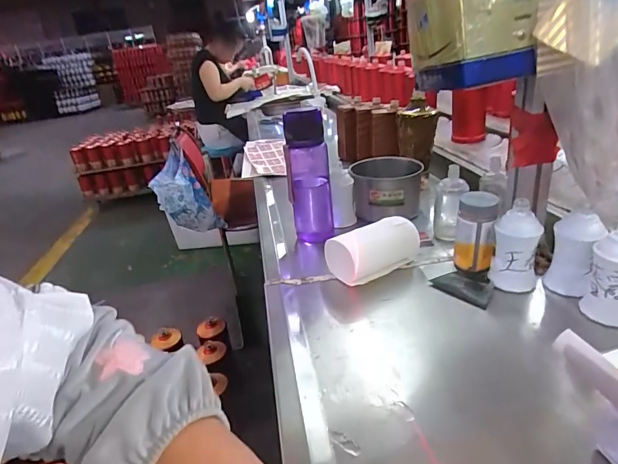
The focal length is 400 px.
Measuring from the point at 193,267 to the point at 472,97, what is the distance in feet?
4.88

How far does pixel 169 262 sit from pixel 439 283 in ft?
6.45

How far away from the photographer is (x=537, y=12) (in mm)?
425

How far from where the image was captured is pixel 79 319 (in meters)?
0.29

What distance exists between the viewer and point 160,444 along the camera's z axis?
9.65 inches

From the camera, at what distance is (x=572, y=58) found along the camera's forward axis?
0.43 m

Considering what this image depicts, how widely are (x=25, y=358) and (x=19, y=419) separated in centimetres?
3.5

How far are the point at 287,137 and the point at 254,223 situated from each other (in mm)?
888

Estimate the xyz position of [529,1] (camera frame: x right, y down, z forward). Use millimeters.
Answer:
(228, -239, 419)

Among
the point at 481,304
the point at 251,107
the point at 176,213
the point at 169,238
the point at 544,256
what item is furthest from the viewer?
the point at 169,238

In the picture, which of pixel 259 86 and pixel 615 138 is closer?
pixel 615 138

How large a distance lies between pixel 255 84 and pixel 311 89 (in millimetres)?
384

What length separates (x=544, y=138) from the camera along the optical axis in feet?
1.79

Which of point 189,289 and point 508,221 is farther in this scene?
point 189,289

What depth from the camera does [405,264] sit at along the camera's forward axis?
0.62 metres

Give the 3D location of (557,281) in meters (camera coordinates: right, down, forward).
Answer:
(0.326, 0.065, 0.531)

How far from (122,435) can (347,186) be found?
573 millimetres

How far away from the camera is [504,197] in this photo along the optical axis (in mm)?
652

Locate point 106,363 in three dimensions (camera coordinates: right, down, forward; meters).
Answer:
(-0.141, 0.092, 0.282)

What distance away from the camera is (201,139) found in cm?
266.8

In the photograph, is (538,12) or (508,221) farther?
(508,221)

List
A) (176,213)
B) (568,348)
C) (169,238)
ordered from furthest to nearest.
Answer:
(169,238), (176,213), (568,348)

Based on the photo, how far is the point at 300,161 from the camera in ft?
2.26
